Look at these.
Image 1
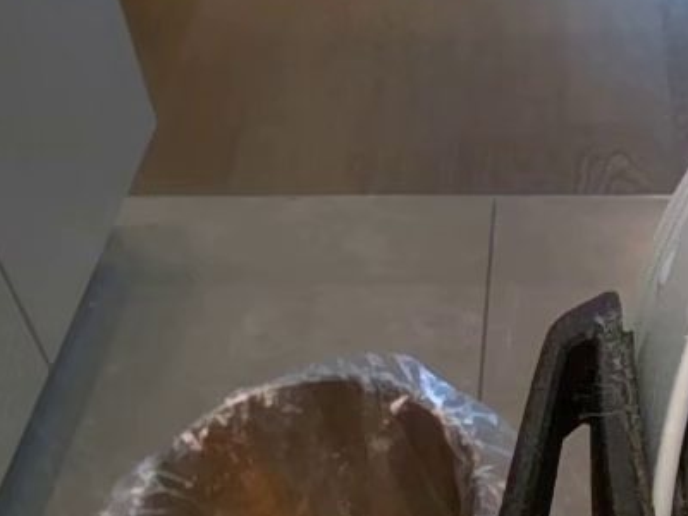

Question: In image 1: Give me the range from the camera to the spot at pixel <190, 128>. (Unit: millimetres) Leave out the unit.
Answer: 1425

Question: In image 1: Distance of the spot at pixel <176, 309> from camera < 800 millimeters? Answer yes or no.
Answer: No

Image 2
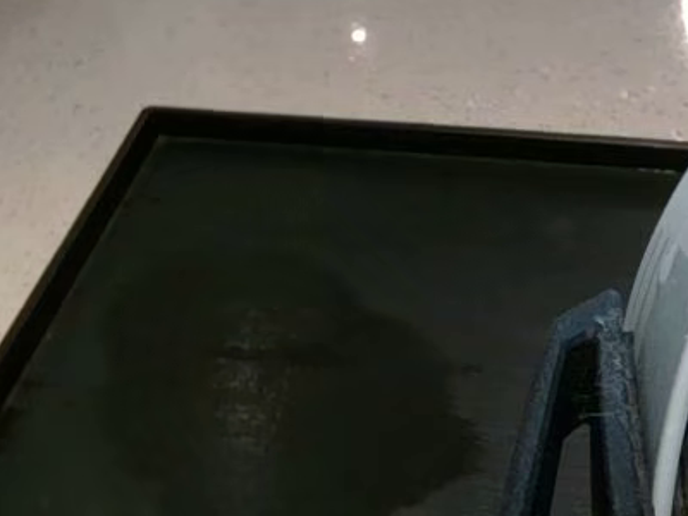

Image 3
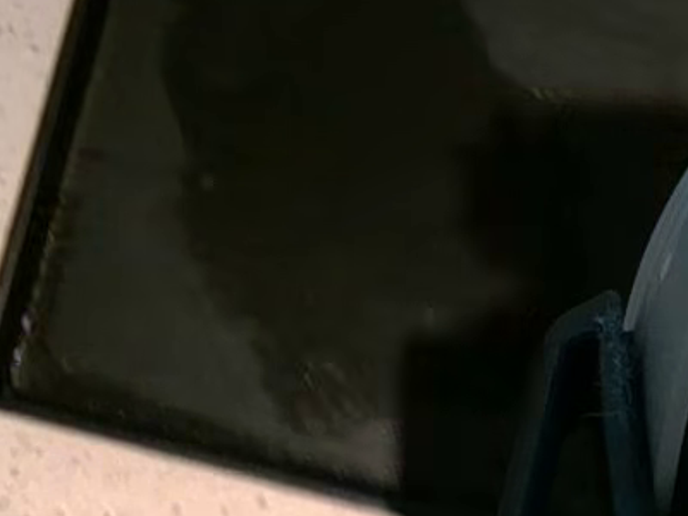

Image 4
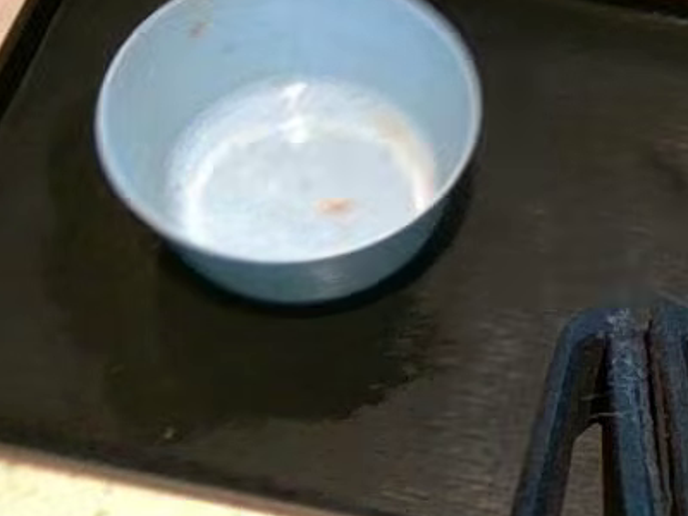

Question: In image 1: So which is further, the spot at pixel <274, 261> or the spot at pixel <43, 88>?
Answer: spot at pixel <274, 261>

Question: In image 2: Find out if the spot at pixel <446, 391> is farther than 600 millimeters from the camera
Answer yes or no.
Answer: No

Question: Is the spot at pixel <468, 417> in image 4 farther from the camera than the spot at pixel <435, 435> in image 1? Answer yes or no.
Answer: No

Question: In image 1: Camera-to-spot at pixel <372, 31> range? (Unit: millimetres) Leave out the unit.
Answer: 1547

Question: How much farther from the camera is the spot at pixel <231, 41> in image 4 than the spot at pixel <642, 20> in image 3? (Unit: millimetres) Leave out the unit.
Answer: 77

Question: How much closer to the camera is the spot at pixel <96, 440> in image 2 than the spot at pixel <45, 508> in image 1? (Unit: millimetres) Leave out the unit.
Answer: 598

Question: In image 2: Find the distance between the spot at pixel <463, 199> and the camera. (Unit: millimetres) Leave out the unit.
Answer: 509

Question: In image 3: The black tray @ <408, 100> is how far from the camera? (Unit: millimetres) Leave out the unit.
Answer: 357

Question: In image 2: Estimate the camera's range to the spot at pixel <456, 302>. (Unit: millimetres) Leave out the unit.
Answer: 460

